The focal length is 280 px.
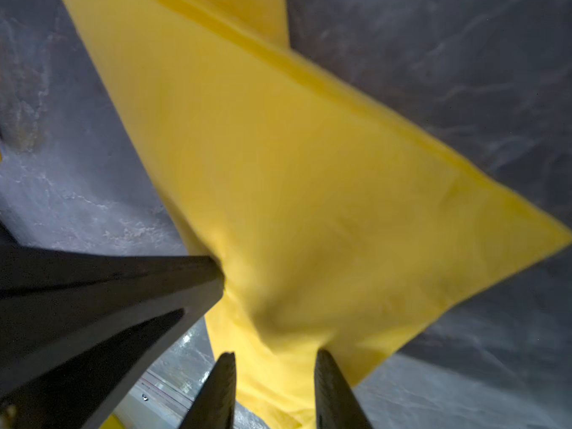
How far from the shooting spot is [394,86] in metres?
0.06

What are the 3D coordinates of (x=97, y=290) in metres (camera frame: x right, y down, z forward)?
(-0.052, 0.019, 0.076)

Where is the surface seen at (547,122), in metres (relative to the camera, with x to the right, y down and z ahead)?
(0.043, -0.014, 0.049)

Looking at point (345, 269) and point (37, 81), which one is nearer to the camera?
point (345, 269)

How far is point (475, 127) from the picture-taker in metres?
0.05

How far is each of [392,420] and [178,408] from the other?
27.1 cm

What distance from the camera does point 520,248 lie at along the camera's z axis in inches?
2.37

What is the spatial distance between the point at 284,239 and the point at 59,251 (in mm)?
65

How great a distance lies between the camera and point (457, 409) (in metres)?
0.10

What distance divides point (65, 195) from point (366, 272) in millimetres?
181

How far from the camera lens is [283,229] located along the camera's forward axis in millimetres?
80

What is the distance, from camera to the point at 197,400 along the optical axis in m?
0.07

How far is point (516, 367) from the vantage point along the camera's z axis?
77mm

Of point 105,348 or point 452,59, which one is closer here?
point 452,59

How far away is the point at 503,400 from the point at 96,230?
201mm

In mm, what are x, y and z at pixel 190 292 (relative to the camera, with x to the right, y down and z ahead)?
(-32, 24, 94)

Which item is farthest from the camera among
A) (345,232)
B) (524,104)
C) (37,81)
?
(37,81)

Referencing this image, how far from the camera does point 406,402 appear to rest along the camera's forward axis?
107mm

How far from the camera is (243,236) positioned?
89mm

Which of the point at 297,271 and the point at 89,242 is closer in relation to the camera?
the point at 297,271

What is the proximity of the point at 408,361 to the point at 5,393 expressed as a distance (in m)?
0.11

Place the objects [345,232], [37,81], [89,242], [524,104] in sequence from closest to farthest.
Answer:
[524,104] < [345,232] < [37,81] < [89,242]

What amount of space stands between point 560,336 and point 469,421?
0.05 metres
